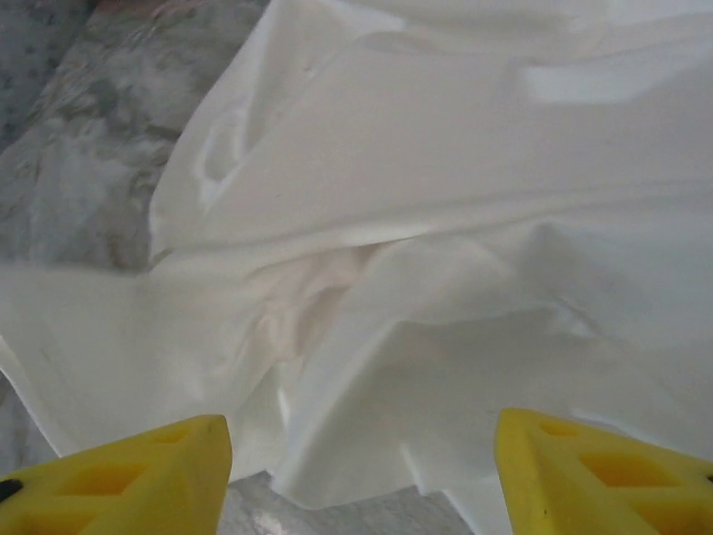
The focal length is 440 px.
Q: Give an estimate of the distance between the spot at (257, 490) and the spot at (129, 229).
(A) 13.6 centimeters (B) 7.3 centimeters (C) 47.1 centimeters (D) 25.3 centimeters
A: (D)
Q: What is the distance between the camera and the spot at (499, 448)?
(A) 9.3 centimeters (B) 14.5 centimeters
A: (A)
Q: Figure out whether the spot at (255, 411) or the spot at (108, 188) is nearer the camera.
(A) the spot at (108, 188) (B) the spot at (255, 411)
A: (B)
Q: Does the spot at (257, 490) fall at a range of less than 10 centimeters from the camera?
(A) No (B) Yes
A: (A)
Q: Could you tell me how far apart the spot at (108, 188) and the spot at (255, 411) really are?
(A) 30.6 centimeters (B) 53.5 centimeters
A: (A)
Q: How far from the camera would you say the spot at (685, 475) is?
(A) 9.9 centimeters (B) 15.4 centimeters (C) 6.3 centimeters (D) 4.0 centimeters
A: (C)
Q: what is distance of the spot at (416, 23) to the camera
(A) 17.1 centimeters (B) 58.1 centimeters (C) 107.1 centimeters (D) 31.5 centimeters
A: (D)
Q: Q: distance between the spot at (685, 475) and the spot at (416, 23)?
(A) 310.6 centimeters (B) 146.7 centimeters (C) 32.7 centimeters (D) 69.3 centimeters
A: (C)
